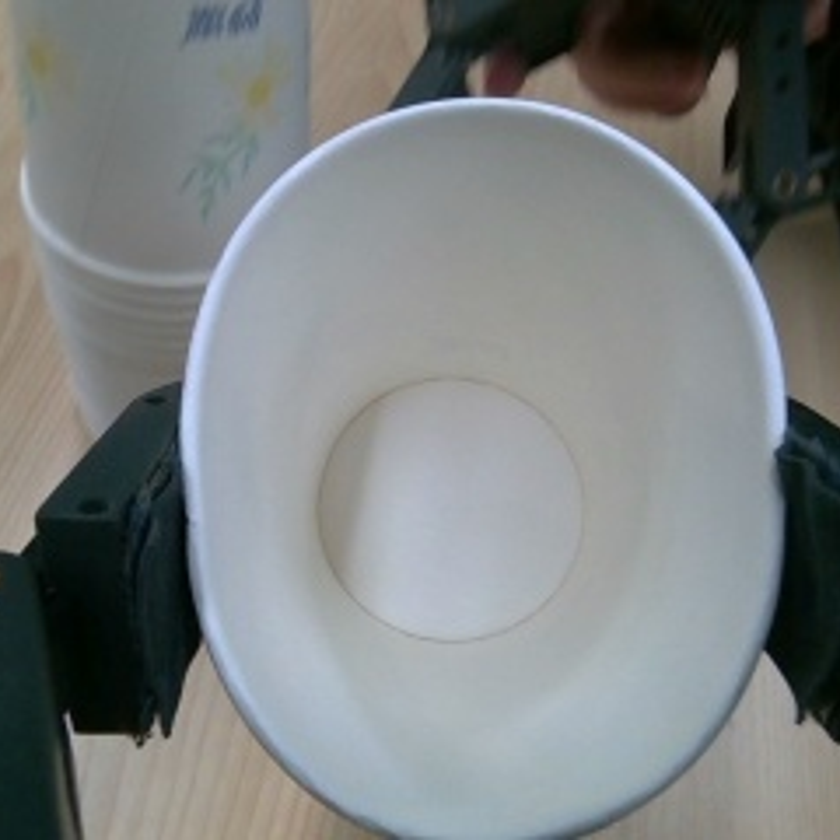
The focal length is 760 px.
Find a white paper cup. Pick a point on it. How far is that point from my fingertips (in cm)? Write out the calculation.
Where the fingertips would meet: pixel (449, 433), depth ≈ 11.2 cm
White paper cup: pixel (481, 474), depth ≈ 14.8 cm
Ahead = object depth − fingertip depth = 14.8 − 11.2 = 3.6 cm
Right of the fingertips ≈ 1.0 cm
Down from the fingertips ≈ 0.8 cm
Distance = √(ahead² + right² + down²) = √(3.6² + 1.0² + 0.8²) = 3.8 cm
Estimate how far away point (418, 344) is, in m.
0.140
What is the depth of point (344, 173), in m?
0.093
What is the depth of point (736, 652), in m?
0.082
